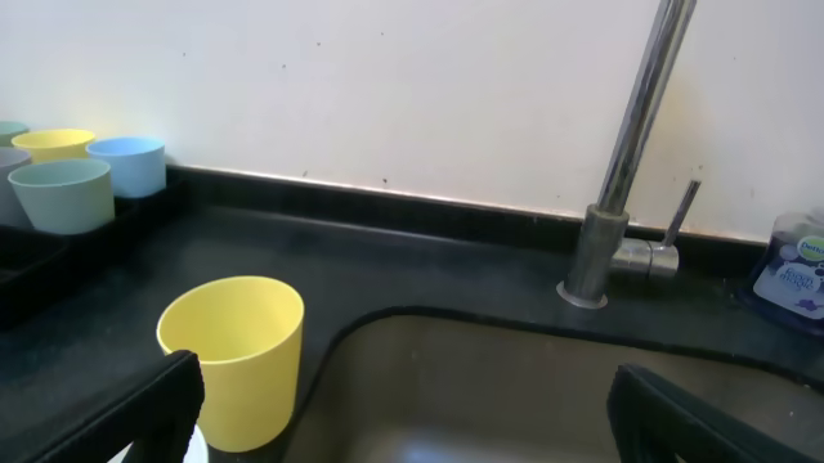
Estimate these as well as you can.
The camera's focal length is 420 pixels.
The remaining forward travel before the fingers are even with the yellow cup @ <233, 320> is 14 cm.
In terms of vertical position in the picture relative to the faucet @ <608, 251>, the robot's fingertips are further down.
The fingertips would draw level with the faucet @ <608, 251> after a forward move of 26 cm.
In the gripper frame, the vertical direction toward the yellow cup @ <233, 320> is down.
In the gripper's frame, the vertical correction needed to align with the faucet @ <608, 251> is 12 cm down.
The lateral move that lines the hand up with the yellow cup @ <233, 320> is 12 cm left.
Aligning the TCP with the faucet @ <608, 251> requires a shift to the right.
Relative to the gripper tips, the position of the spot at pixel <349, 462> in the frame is lower.
